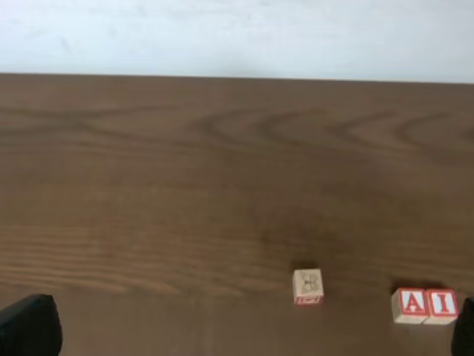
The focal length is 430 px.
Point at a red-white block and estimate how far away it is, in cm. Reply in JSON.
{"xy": [411, 312], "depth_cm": 46.1}
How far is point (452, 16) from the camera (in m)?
0.631
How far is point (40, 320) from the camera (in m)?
0.088
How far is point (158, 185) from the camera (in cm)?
58.2
